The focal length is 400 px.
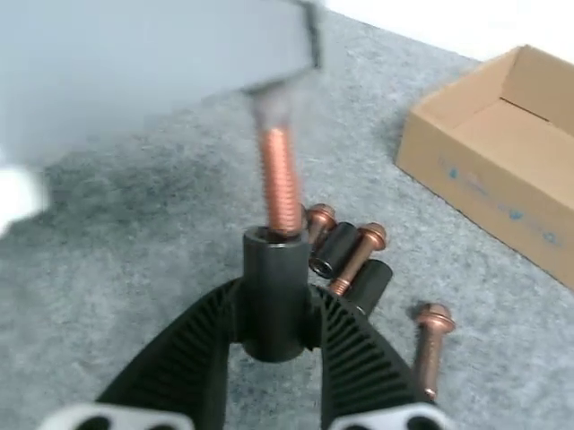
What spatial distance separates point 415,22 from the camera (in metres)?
0.438

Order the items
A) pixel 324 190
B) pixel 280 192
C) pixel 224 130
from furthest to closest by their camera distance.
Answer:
pixel 224 130 → pixel 324 190 → pixel 280 192

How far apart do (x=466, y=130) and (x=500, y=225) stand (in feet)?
0.361

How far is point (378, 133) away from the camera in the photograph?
335mm

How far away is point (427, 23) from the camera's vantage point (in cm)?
43.2

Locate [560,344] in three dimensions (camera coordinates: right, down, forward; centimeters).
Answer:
(14.4, 7.1, 22.1)

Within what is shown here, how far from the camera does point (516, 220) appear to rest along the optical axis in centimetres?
25.0

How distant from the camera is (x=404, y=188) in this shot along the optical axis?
29.5cm

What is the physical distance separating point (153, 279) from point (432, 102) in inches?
8.67

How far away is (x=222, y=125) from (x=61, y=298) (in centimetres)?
17.5

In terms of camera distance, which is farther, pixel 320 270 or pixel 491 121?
pixel 491 121

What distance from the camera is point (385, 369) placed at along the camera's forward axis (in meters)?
0.088

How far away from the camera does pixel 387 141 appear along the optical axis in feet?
1.082

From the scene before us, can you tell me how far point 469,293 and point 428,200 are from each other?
0.247 ft

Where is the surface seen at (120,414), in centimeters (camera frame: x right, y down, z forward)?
(-3.0, 3.4, 7.0)

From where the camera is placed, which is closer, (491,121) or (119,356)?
(119,356)

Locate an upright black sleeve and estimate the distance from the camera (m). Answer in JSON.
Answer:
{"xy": [272, 270], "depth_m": 0.106}

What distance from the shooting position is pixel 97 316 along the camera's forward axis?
0.222 metres
